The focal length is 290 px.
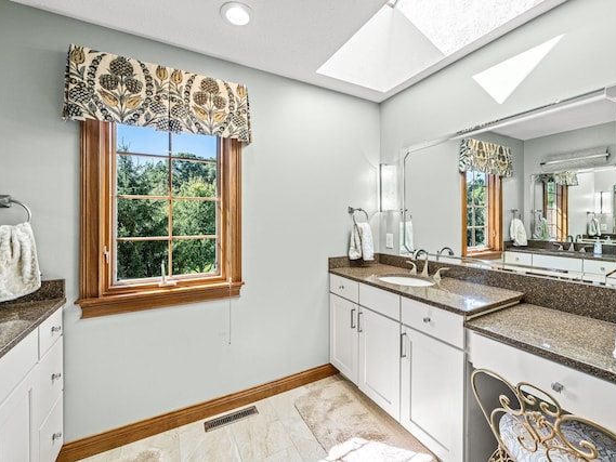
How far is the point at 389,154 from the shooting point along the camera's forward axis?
255 centimetres

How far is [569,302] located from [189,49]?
259 cm

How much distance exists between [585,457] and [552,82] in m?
1.65

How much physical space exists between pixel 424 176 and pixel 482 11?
1046mm

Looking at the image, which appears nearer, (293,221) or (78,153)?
(78,153)

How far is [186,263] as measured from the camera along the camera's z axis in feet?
6.39

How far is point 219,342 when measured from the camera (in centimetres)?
196

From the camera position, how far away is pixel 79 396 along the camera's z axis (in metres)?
1.60

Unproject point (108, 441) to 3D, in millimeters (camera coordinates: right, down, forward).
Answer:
(-1141, 1208, 1640)

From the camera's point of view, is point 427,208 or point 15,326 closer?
point 15,326

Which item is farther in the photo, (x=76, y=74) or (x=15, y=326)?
(x=76, y=74)

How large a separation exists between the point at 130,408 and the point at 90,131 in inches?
64.0

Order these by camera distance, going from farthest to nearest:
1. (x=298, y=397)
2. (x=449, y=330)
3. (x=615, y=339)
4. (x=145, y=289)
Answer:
(x=298, y=397)
(x=145, y=289)
(x=449, y=330)
(x=615, y=339)

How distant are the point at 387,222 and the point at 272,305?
49.8 inches

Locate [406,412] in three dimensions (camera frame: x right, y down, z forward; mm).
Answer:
(567, 1045, 1642)

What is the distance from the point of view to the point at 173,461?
1.56 m

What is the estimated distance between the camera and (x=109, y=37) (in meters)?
1.63

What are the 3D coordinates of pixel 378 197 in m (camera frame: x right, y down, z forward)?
(0.65, -0.31, 2.63)

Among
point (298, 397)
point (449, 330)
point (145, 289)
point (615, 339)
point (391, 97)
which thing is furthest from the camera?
point (391, 97)

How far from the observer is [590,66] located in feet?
4.48

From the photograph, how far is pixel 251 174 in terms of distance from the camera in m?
2.04

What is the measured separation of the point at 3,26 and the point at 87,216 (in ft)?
3.28

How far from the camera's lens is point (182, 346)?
6.08 feet
